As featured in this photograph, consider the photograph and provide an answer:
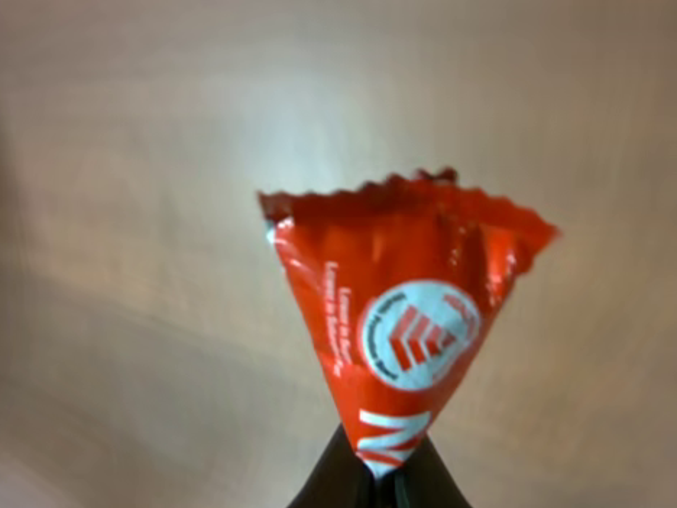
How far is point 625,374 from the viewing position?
16.6 cm

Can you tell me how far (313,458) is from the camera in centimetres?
22.9

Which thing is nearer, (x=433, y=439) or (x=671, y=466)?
(x=671, y=466)

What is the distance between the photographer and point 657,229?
0.538ft

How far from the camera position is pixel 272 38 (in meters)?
0.260

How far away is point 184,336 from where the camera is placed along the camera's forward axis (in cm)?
27.6

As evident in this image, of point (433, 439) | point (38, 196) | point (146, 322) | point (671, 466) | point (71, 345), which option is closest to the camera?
point (671, 466)

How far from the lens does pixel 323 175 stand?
9.36 inches

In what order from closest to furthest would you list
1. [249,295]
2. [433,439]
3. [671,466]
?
[671,466]
[433,439]
[249,295]

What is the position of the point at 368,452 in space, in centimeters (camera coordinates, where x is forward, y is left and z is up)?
(6.1, -0.4, -2.6)

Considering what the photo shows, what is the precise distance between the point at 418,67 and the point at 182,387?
213 mm

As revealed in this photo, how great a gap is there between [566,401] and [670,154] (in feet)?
0.335

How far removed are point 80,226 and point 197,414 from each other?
15.6 centimetres

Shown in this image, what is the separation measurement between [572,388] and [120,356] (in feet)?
0.842

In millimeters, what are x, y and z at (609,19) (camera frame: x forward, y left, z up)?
(177, -108, 94)

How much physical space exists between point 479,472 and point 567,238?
4.06 inches

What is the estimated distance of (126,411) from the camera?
0.294 meters

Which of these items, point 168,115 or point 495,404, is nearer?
point 495,404

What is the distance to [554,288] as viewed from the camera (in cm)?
18.0

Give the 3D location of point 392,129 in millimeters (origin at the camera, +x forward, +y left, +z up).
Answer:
(221, -26, 59)

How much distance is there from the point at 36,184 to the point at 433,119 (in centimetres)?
29.8

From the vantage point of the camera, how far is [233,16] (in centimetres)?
27.5

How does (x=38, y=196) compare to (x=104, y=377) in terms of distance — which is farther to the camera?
(x=38, y=196)
